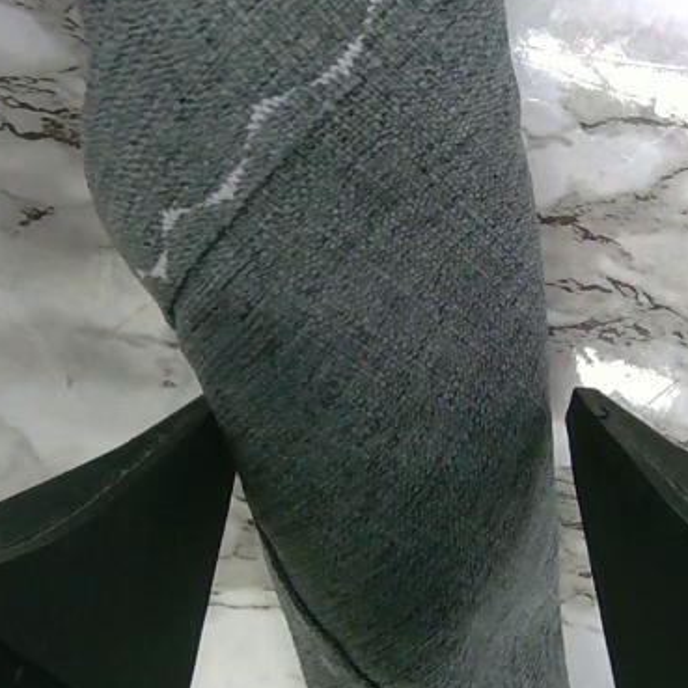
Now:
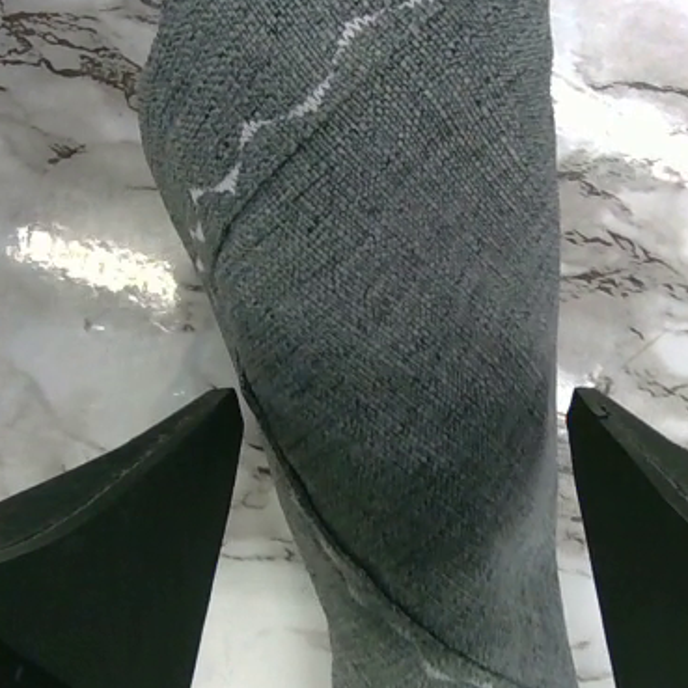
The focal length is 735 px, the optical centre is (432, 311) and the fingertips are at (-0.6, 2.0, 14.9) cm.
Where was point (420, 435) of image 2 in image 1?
[381, 521]
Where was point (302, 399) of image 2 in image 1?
[259, 479]
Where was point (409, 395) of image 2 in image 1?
[366, 480]
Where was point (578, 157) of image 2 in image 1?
[570, 200]
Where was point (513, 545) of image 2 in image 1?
[495, 618]
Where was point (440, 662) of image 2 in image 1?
out of view
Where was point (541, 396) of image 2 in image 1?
[525, 466]
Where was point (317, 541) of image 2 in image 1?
[290, 606]
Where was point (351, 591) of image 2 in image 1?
[323, 660]
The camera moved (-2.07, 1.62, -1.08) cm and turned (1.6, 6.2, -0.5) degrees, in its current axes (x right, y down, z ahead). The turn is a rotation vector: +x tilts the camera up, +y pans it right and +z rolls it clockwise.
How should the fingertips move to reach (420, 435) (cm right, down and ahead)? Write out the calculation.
In image 1: (381, 521)
Lens distortion: small
With the camera's turn undone = (381, 521) rotated by (-1.6, -6.2, 0.5) degrees = (297, 546)
Parallax in x = 297 - 420 = -123 px
Pixels from centre = 297 - 432 = -135 px
Depth = (focal length · move right - pixels from centre · move ahead) / parallax = (735 · (-2.07) - (-135) · (-1.08)) / (-123) = (-1521.45 - 145.8) / (-123) = -1667.25 / (-123) = 13.6 cm
Right of the camera = (x - centre x) · depth / focal length = (420 - 432) · 13.6 / 735 = -0.2 cm
Down from the camera = (y - centre y) · depth / focal length = (435 - 311) · 13.6 / 735 = 2.3 cm
Offset = (right, down, depth) - fingertips = (-0.2, 2.3, 13.6) - (-0.6, 2.0, 14.9) = (0.4, 0.3, -1.3) cm
Between the fingers? yes
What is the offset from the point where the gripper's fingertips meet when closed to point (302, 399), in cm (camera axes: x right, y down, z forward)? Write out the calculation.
In image 1: (259, 479)
Lens distortion: small
With the camera's turn undone = (259, 479) rotated by (-1.6, -6.2, 0.5) degrees = (169, 505)
Parallax in x = 169 - 302 = -133 px
Pixels from centre = 169 - 432 = -263 px
Depth = (focal length · move right - pixels from centre · move ahead) / parallax = (735 · (-2.07) - (-263) · (-1.08)) / (-133) = (-1521.45 - 284.04) / (-133) = -1805.49 / (-133) = 13.6 cm
Right of the camera = (x - centre x) · depth / focal length = (302 - 432) · 13.6 / 735 = -2.4 cm
Down from the camera = (y - centre y) · depth / focal length = (399 - 311) · 13.6 / 735 = 1.6 cm
Offset = (right, down, depth) - fingertips = (-2.4, 1.6, 13.6) - (-0.6, 2.0, 14.9) = (-1.8, -0.4, -1.3) cm
Between the fingers? maybe
